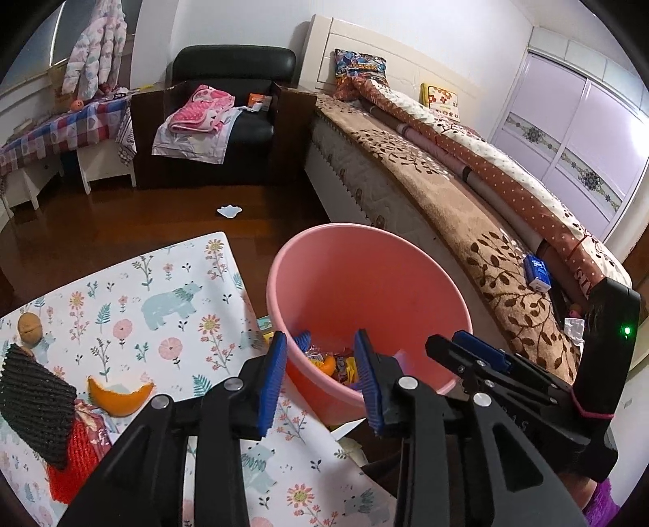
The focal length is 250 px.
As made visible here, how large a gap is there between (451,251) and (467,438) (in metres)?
0.459

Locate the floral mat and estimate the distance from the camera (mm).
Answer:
(170, 308), 207 mm

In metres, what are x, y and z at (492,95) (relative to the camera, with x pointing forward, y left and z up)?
(1.570, -1.721, 1.819)

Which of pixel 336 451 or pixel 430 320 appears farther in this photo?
pixel 430 320

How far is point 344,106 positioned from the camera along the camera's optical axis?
3.551ft

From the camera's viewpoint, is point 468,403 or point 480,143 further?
point 480,143

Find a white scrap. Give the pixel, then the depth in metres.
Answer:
(229, 211), 1.061 metres

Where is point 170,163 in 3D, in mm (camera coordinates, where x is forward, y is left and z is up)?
(972, 745, 552)

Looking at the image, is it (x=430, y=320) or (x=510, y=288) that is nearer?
(x=430, y=320)

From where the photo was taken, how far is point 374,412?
7.4 centimetres

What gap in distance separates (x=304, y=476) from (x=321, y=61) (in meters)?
1.892

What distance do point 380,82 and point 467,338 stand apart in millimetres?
1695

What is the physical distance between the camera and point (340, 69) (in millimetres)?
1210

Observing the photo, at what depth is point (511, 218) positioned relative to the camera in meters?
0.508

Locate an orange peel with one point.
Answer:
(119, 395)

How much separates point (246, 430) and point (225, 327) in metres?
0.158

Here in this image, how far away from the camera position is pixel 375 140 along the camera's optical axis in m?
0.728

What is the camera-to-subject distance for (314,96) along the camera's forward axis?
3.107ft

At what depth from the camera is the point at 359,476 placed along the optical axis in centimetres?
14.4

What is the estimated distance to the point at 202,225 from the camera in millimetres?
967
